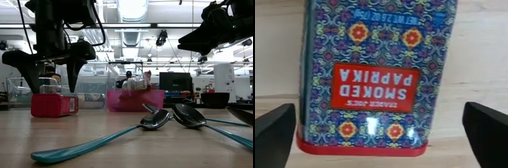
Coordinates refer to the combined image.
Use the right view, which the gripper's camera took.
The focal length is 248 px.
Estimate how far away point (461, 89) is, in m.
0.162
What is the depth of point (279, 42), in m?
0.139
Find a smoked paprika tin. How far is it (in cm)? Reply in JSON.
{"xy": [374, 63], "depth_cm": 11.1}
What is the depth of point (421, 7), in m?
0.107
